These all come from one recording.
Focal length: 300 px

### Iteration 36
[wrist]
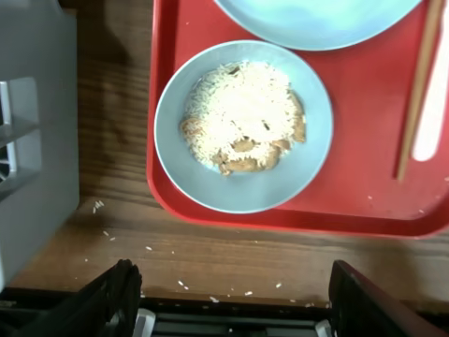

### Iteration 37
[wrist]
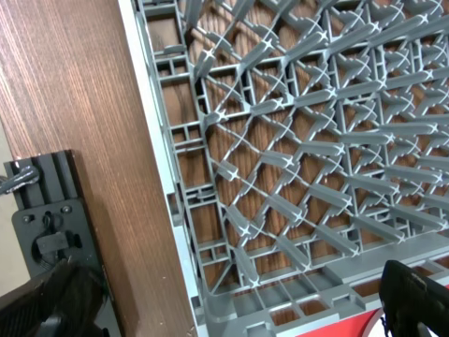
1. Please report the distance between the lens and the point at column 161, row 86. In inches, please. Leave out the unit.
13.2
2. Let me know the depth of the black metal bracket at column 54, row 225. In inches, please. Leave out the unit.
12.4
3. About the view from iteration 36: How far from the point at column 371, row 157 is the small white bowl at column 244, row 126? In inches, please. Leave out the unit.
4.8
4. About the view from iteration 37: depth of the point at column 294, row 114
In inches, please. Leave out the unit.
14.2
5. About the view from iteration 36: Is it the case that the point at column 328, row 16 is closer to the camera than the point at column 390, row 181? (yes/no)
Yes
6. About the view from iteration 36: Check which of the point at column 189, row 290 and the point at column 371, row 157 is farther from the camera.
point at column 189, row 290
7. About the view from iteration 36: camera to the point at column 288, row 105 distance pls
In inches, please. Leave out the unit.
9.1
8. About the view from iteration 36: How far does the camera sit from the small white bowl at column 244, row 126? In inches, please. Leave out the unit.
9.4
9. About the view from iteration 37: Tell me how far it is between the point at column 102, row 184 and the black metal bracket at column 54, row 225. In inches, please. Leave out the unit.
2.4
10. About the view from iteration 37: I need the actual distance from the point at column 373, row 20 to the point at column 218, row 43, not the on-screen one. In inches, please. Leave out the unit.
7.6
